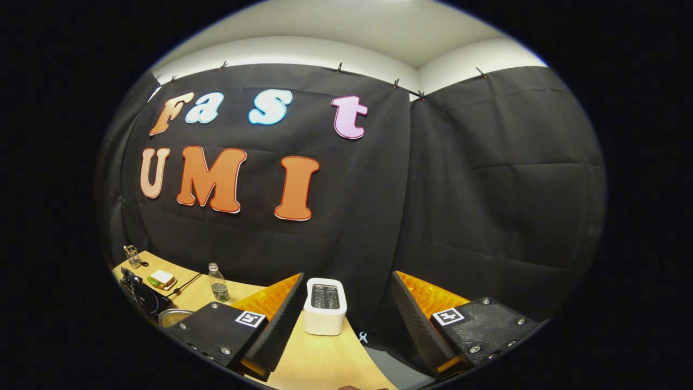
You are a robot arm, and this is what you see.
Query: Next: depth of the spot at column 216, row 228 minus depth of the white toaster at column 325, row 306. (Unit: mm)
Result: The extra depth of the spot at column 216, row 228 over the white toaster at column 325, row 306 is 242 mm.
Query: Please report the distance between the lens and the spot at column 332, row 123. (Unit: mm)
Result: Looking through the camera, the spot at column 332, row 123 is about 715 mm away.
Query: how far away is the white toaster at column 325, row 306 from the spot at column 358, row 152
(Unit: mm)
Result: The spot at column 358, row 152 and the white toaster at column 325, row 306 are 677 mm apart.
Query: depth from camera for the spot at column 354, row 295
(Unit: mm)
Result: From where the picture was taken, the spot at column 354, row 295 is about 772 mm away.
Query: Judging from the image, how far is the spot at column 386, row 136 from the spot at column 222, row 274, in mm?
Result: The straight-line distance between the spot at column 386, row 136 and the spot at column 222, row 274 is 1153 mm.
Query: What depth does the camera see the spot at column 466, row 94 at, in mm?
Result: From the viewpoint of this photo, the spot at column 466, row 94 is 547 mm away.
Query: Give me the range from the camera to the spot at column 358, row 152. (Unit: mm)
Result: From where the picture was taken, the spot at column 358, row 152 is about 748 mm away.
